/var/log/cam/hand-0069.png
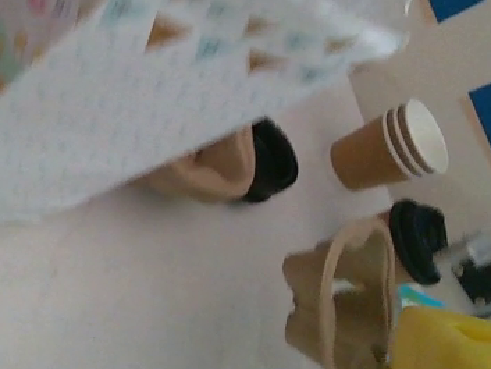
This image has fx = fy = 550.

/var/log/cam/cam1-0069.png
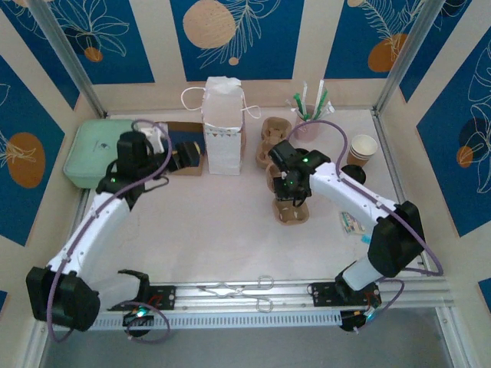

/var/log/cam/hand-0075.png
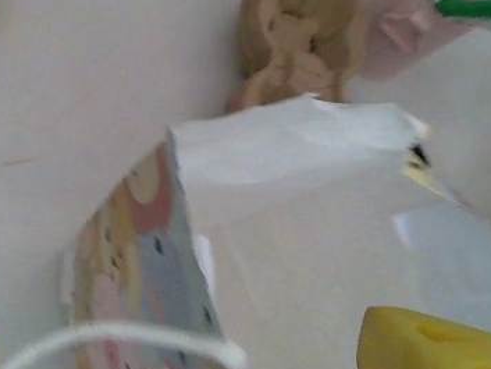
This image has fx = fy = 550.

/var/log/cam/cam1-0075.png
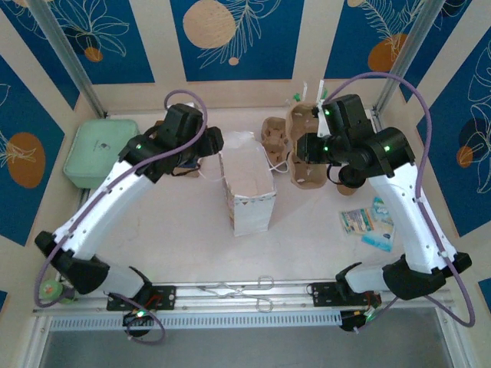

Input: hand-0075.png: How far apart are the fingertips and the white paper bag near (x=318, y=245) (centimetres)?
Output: 41.2 cm.
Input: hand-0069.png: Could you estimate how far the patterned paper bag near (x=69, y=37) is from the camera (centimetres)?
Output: 18.2 cm.
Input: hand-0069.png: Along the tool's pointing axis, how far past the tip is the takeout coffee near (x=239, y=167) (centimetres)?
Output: 31.8 cm.
